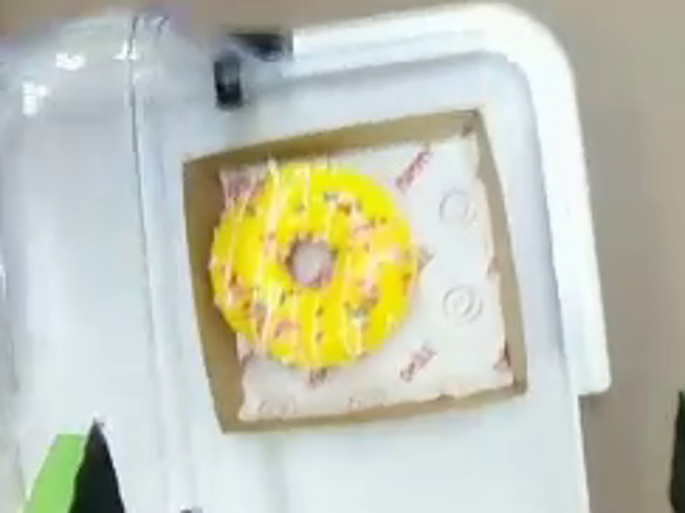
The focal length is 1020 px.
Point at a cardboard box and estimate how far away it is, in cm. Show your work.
Position in the image: (207, 198)
Edges: (195, 301), (512, 251)
Size in the image = sqrt((512 - 195)^2 + (301 - 251)^2) = 321 px
Physical size: about 14.8 cm
Depth = focal length * physical size / size in the image = 1020 * 14.8 / 321 = 47.0 cm
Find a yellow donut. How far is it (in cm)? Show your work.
Position in the image: (319, 218)
Edges: (215, 242), (410, 291)
Size in the image = sqrt((410 - 215)^2 + (291 - 242)^2) = 201 px
Physical size: about 9.1 cm
Depth = focal length * physical size / size in the image = 1020 * 9.1 / 201 = 46.2 cm
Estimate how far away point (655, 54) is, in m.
0.48
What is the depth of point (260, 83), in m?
0.48
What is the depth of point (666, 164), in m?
0.47
